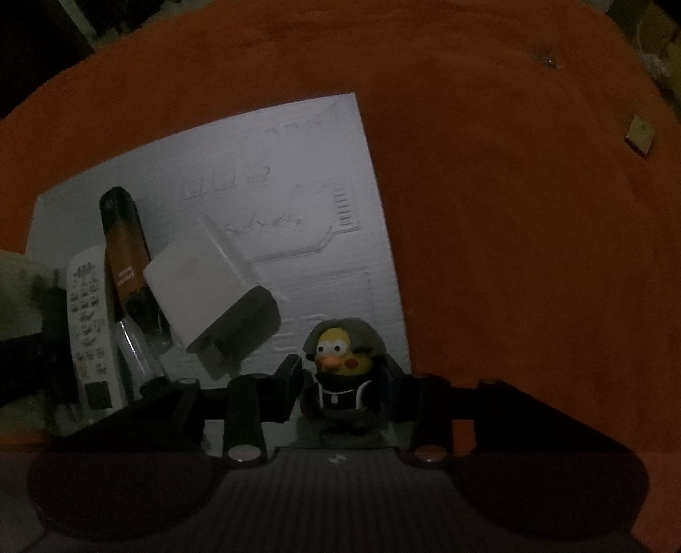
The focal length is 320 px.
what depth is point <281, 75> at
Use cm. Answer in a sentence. From the viewpoint of this photo, point <281, 75> is 20.1 cm away.
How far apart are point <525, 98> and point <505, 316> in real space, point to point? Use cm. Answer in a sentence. The direct distance between point <525, 98> and point <505, 316> works out to 17.6 cm.
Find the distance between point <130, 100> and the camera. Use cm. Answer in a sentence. The camera is separated from point <130, 100> by 22.1 cm.
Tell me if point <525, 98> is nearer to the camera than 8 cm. nope
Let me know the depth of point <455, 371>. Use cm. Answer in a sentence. The estimated depth of point <455, 371> from the camera is 15.2 cm.
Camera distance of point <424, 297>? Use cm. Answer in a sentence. The camera is separated from point <424, 297> by 16.1 cm.
